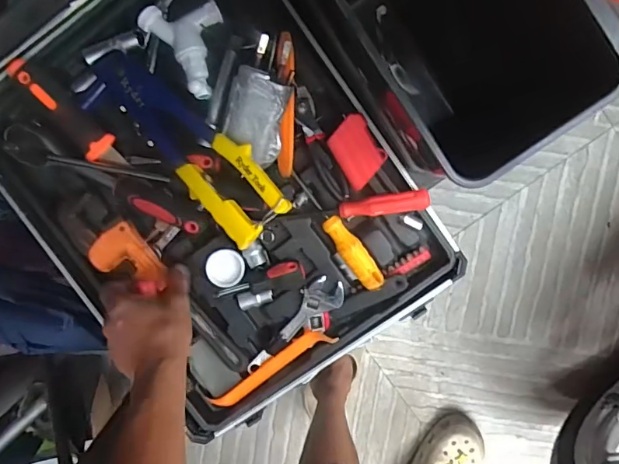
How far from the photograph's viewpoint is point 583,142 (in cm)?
85.4

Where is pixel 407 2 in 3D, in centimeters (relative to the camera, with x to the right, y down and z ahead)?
(12.3, -29.0, 59.4)

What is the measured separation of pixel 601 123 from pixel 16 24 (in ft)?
2.96

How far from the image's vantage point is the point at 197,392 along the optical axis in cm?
54.6

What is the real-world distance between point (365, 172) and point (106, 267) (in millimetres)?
293

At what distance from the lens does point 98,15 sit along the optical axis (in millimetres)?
477

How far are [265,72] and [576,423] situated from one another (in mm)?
805

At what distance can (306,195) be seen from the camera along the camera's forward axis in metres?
0.51

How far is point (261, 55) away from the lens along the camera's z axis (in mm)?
444

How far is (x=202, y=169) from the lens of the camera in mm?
475

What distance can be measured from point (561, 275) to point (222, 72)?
0.73 m

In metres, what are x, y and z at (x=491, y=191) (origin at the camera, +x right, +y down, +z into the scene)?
(0.331, -0.074, 0.866)

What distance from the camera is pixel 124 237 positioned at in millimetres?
505

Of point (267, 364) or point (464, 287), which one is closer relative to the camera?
point (267, 364)

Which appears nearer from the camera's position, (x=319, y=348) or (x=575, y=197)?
(x=319, y=348)

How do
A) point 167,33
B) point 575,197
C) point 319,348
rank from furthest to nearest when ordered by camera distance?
point 575,197
point 319,348
point 167,33

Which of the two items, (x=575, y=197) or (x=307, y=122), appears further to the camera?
(x=575, y=197)

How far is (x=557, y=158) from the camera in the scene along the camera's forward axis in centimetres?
85.8

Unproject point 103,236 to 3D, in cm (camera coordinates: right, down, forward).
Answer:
(-21.9, 0.5, 49.4)

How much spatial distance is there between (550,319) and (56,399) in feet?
2.76

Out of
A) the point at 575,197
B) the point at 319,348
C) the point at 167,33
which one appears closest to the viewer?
the point at 167,33

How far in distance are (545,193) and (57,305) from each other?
2.663 feet

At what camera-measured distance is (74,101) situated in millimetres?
496
